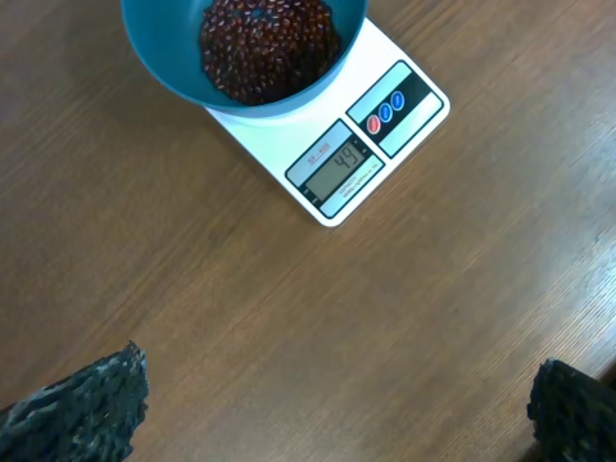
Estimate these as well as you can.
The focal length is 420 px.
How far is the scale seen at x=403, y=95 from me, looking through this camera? 14 inches
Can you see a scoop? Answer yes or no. No
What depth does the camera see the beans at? 13 inches
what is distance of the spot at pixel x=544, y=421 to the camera 4 inches
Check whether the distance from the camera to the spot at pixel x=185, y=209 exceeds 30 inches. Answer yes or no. No
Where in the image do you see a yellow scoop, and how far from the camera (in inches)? Not in this picture
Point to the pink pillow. No pink pillow in this image
